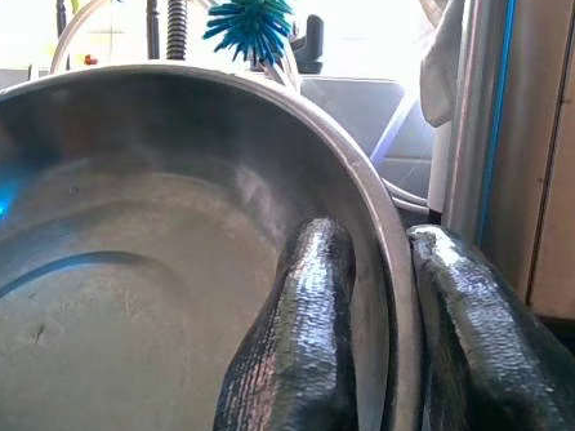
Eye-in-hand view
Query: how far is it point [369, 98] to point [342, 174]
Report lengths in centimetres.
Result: 41.5
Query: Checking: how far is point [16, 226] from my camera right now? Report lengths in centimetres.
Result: 18.7
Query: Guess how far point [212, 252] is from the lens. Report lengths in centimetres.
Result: 15.8
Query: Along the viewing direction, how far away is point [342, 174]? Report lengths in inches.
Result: 4.6
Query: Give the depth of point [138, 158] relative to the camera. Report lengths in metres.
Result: 0.181
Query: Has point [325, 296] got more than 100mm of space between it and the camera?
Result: No
